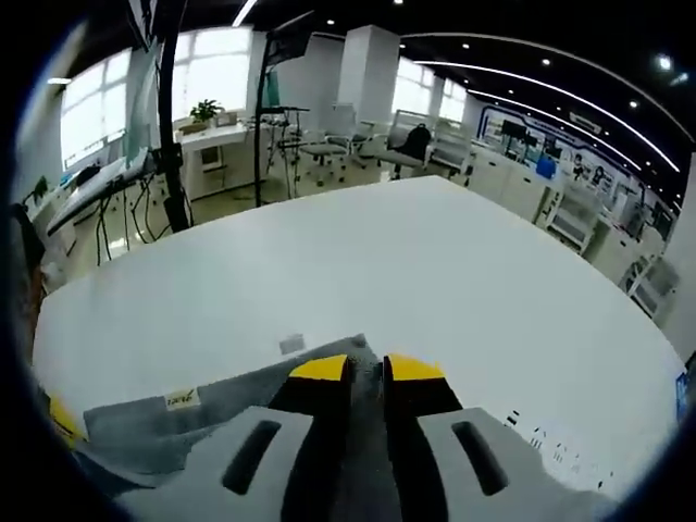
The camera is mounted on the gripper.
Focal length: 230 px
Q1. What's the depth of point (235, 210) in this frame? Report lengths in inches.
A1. Roughly 79.2 inches from the viewpoint.

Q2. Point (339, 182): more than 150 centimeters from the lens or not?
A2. Yes

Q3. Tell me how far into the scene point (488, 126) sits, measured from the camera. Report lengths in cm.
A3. Depth: 508.7 centimeters.

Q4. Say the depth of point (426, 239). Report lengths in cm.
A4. 38.2 centimeters from the camera.

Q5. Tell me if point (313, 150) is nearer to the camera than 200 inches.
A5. Yes

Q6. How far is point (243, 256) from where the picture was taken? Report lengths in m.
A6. Maybe 0.288 meters.

